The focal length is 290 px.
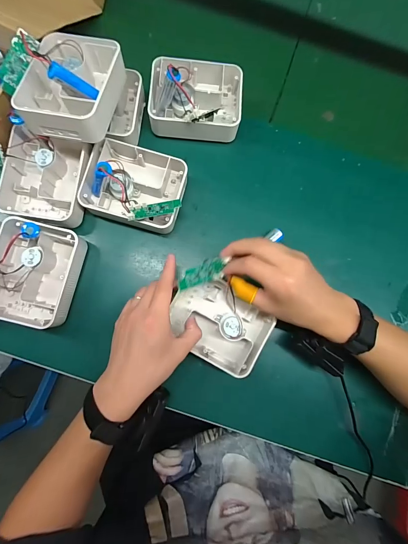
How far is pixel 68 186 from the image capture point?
41.4 cm

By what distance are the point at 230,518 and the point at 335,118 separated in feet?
1.959

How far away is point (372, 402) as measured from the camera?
397 millimetres

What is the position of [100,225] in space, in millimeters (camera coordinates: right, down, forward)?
(-149, -68, 417)

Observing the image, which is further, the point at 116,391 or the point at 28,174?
the point at 28,174

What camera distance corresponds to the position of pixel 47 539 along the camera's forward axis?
0.279 metres

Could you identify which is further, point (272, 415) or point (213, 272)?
point (272, 415)

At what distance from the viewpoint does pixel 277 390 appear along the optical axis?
1.310 ft

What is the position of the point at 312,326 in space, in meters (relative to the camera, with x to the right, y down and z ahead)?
(0.121, 0.060, 0.322)

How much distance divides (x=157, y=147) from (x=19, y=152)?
189 mm

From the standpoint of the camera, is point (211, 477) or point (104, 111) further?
point (211, 477)

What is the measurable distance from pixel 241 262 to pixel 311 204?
0.196 m

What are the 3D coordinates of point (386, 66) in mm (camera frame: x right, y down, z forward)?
(307, -345, 486)

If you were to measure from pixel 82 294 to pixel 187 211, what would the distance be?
18.9cm

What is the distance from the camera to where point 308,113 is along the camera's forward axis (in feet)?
1.540

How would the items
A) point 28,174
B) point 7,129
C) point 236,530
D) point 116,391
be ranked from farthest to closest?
point 28,174 → point 7,129 → point 236,530 → point 116,391

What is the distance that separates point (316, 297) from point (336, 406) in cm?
19.4

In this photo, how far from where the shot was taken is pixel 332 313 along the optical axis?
318 mm

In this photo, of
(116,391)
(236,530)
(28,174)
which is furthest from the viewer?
(28,174)

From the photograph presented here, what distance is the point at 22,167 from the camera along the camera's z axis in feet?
1.330

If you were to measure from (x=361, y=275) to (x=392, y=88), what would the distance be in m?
0.329

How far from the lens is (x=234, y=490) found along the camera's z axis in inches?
15.21

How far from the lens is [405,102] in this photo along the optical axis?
47.4cm
